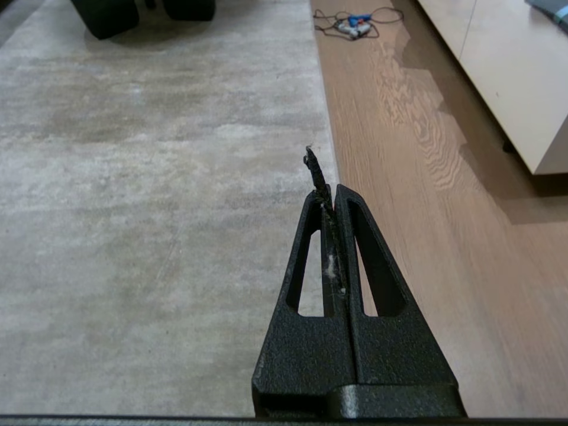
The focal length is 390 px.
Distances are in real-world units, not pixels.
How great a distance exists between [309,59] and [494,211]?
0.953 m

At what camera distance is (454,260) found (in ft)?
2.978

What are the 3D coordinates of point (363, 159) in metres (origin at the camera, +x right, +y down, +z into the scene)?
(0.241, -0.164, 1.160)

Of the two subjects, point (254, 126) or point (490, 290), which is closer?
point (490, 290)

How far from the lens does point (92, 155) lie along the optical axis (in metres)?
1.239

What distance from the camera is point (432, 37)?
1.638 metres

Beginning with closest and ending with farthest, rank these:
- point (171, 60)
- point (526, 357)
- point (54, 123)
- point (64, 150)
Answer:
point (526, 357), point (64, 150), point (54, 123), point (171, 60)

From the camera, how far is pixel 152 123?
4.365 ft

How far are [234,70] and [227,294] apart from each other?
39.18 inches

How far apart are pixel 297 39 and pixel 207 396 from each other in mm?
1458

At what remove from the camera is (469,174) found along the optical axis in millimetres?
1091

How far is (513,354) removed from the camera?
2.463 feet

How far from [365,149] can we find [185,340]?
2.472 feet

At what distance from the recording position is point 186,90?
145.8 centimetres

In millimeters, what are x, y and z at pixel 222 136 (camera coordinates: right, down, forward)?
(-199, -251, 1266)

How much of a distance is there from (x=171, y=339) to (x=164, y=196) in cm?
43.4

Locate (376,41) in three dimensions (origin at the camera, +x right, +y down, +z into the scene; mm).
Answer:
(397, -743, 1643)

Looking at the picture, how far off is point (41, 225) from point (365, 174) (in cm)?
90.9

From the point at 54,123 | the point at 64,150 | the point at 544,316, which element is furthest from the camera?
the point at 54,123

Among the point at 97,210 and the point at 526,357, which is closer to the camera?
the point at 526,357

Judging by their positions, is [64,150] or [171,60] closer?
[64,150]

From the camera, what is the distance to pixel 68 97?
146.3 centimetres

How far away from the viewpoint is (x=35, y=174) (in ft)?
3.921
